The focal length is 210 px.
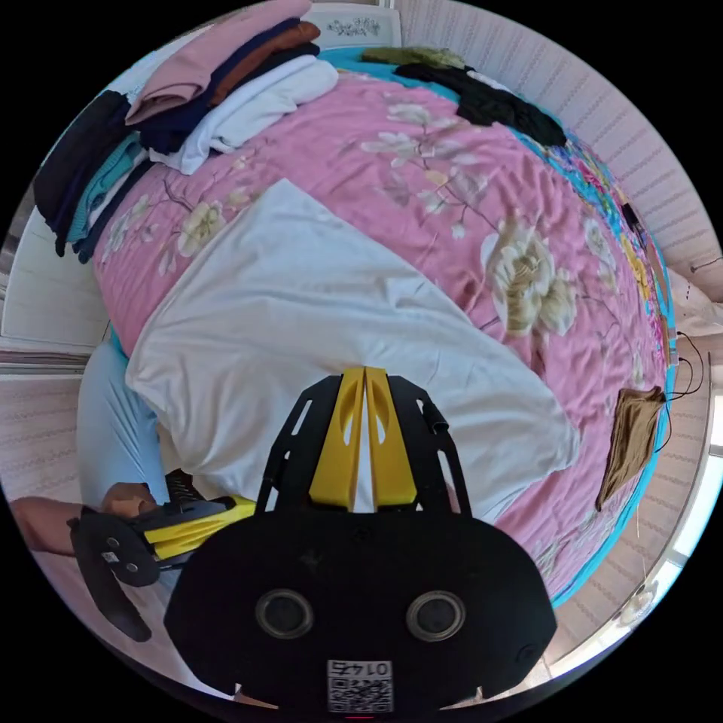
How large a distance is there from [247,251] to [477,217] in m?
0.24

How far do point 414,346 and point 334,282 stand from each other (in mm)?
82

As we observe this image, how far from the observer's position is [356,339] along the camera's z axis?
163mm

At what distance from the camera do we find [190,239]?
16.0 centimetres

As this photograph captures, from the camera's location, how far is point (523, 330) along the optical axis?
6.72 inches

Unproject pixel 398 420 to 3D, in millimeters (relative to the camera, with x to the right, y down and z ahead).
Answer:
(15, 21, 83)

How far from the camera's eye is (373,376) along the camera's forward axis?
0.11 metres

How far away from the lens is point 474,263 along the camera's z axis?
0.584 feet

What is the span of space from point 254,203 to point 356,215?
4.08 inches

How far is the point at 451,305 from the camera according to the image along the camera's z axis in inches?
6.20

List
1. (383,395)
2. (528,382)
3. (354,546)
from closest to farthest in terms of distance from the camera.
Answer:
(354,546), (383,395), (528,382)

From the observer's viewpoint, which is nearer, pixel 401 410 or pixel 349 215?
pixel 401 410

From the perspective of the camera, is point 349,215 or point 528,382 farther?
point 349,215

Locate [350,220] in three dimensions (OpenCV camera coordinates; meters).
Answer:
(-0.011, -0.141, 0.172)

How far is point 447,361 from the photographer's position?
0.517 feet

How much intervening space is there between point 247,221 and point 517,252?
0.936 feet

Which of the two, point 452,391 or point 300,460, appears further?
point 452,391

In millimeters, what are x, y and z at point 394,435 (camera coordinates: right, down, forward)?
(12, 25, 77)

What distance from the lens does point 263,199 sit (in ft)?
0.50

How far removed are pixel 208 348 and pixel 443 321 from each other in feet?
0.65

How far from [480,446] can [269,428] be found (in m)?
0.17

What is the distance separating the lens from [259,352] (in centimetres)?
15.8

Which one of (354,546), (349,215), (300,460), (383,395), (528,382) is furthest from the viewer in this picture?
(349,215)
